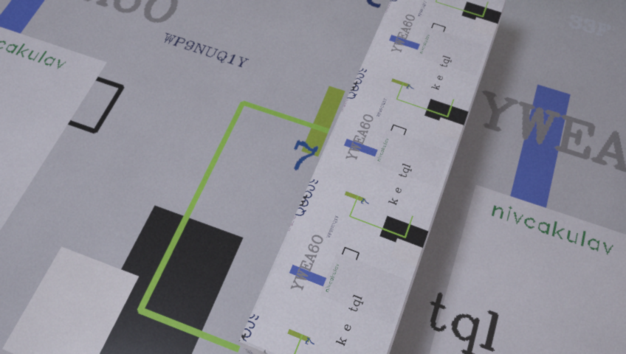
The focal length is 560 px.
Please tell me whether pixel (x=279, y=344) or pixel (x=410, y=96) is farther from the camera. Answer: pixel (x=410, y=96)
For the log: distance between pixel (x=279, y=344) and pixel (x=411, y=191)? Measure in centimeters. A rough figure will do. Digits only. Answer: 7
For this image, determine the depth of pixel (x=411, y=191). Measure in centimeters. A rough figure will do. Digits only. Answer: 20
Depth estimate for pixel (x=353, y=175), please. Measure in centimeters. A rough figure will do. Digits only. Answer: 20
